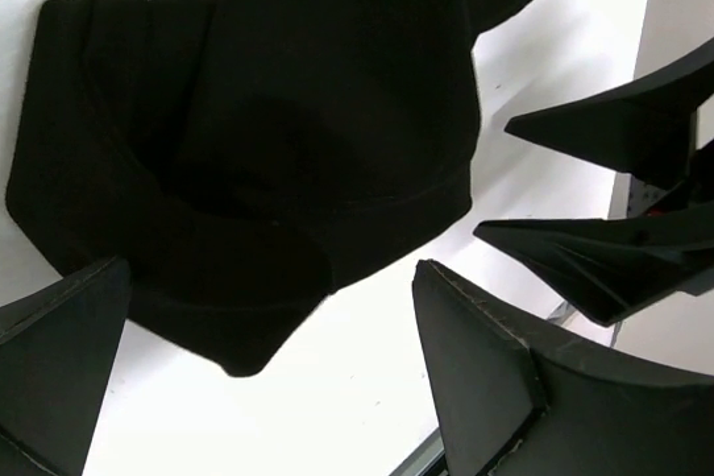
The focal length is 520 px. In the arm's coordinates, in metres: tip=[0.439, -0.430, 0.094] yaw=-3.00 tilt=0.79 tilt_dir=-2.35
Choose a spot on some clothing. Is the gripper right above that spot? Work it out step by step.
Clothing: pixel (273, 114)
Spot straight below the gripper: (191, 214)
Error right in the picture ≈ 0.038 m
Error up in the picture ≈ 0.030 m
Picture right, in the arm's axes = (cos(yaw), sin(yaw)) = (cos(-3.00), sin(-3.00)) = (-0.990, -0.141)
Picture up, in the arm's axes = (-sin(yaw), cos(yaw)) = (0.141, -0.990)
Move = error right × picture right + error up × picture up = 0.038 × (-0.990, -0.141) + 0.030 × (0.141, -0.990) = (-0.033, -0.035) m
New position = tip + move = (0.439, -0.430) + (-0.033, -0.035) = (0.406, -0.465) m
Length of the move = √((-0.033)² + (-0.035)²) = 0.048 m
Lined up (within 0.02 m)? 0.048 ≥ 0.02, so no
